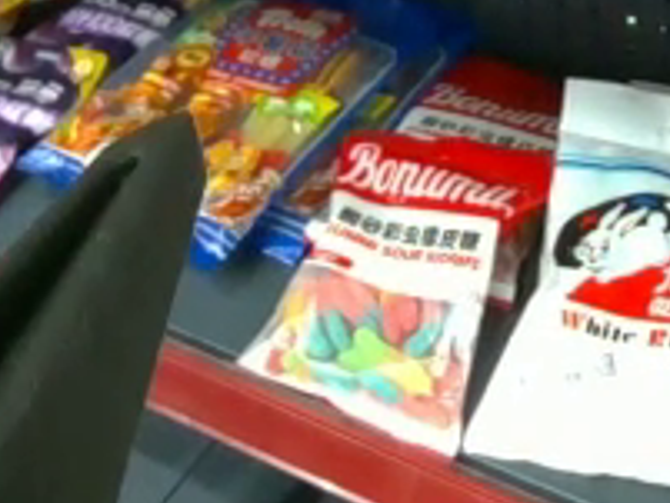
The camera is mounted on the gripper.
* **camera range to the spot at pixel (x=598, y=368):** 20.6 inches
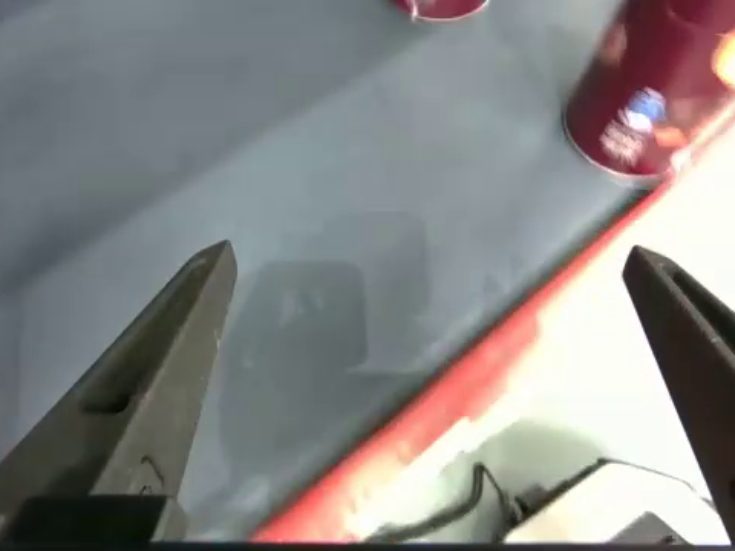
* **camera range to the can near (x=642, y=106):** 8.1 inches
